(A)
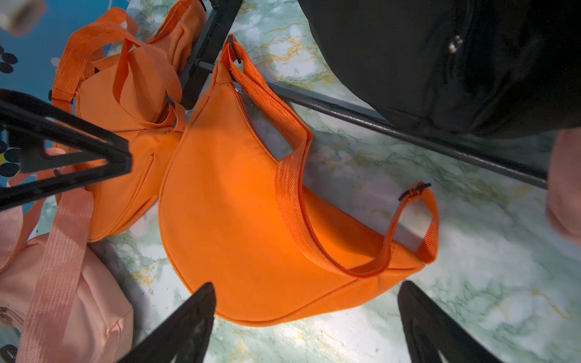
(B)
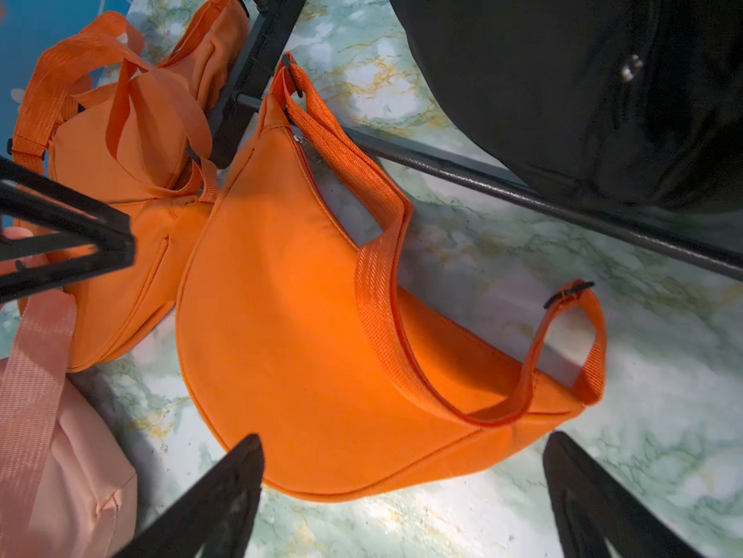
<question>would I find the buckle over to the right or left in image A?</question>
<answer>right</answer>
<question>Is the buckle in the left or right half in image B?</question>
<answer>right</answer>
